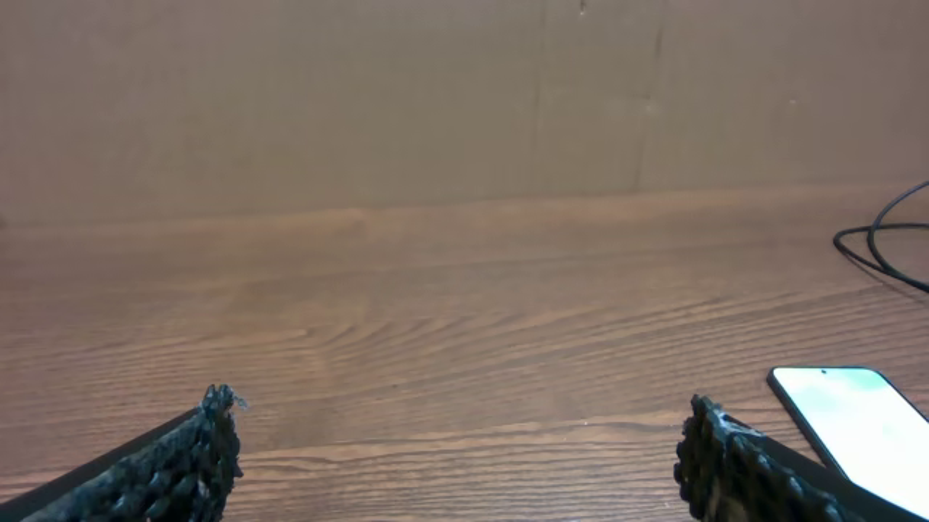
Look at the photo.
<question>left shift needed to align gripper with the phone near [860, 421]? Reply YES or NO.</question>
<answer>NO</answer>
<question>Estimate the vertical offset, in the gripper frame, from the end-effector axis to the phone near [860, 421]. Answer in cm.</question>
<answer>You'd move 15.0 centimetres down.</answer>
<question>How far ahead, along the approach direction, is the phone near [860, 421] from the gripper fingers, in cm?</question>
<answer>Close to 15.3 centimetres.</answer>
